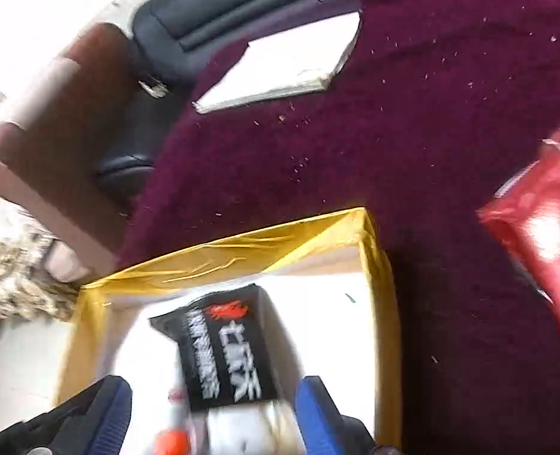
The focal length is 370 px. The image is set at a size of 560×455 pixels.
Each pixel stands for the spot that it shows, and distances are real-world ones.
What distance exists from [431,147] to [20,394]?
2.260 metres

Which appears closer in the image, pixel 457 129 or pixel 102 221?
pixel 457 129

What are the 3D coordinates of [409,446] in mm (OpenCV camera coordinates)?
(67, 99, 145)

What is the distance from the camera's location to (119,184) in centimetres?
123.0

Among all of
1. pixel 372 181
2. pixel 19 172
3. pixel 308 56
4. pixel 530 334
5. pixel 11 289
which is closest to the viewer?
pixel 530 334

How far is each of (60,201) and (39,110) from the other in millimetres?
349

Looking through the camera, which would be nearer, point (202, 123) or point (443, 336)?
point (443, 336)

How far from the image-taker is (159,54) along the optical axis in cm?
134.6

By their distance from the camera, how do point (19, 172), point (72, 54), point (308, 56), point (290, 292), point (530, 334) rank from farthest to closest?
point (72, 54) → point (19, 172) → point (308, 56) → point (290, 292) → point (530, 334)

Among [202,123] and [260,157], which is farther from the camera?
[202,123]

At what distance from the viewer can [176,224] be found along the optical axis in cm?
34.1

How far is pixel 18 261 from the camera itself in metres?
1.589

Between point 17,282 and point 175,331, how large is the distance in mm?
1833

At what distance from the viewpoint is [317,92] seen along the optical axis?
0.360 meters

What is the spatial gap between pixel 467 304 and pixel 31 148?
126.6 cm

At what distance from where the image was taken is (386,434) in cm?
12.9

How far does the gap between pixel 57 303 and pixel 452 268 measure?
1.765 metres

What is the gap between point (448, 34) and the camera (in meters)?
0.320

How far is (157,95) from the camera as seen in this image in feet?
4.531

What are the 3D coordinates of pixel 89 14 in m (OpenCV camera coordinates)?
(-0.849, -1.102, 1.418)

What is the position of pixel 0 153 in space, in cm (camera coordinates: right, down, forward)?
(-84.8, -27.6, 90.3)

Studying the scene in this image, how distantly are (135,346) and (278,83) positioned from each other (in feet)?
0.980

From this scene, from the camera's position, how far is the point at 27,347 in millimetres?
1762
